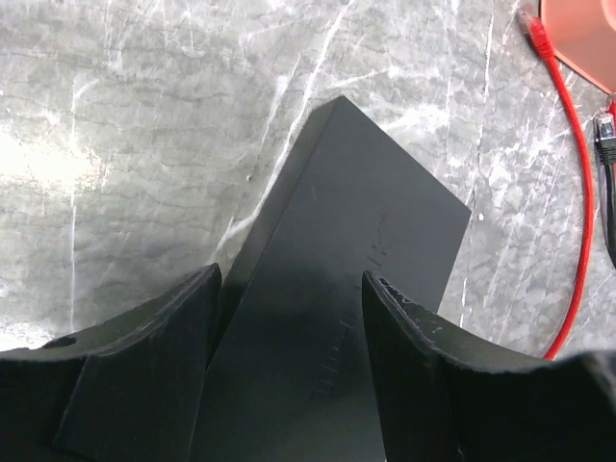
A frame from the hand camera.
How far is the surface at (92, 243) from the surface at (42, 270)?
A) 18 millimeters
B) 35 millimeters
A
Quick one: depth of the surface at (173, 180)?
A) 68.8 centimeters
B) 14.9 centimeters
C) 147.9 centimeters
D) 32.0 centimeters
B
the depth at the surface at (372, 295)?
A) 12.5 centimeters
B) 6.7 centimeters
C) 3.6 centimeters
A
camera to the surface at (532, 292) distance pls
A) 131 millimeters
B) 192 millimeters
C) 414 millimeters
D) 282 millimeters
D
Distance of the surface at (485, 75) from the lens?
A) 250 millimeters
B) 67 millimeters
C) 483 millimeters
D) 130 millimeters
A
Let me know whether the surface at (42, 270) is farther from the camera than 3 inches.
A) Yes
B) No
A
